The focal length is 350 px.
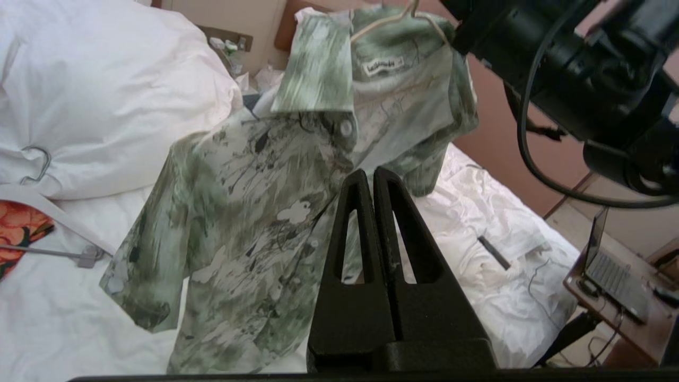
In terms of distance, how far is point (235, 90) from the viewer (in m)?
1.282

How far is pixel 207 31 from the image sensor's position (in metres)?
1.749

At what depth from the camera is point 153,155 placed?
0.940 metres

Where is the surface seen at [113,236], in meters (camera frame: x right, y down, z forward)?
(-0.552, 0.099, 0.838)

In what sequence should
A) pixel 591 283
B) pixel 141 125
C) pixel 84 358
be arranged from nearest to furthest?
pixel 84 358, pixel 141 125, pixel 591 283

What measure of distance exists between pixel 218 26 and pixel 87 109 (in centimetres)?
118.0

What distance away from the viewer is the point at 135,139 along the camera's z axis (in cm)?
88.4

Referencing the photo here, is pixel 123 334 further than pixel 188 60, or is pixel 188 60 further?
pixel 188 60

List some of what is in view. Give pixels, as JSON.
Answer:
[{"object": "shirt", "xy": [238, 211]}]

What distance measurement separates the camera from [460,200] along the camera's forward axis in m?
1.313

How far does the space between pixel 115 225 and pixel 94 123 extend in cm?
25.3

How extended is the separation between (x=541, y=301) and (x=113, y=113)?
1.498 metres

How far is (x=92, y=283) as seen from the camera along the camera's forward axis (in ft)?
2.413

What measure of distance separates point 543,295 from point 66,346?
1.452 metres

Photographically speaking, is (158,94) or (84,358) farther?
(158,94)

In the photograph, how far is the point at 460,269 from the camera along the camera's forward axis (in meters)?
1.200

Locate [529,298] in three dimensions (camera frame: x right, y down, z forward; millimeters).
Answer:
(698, 374, 1244)

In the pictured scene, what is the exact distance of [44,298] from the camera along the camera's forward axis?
2.235 ft
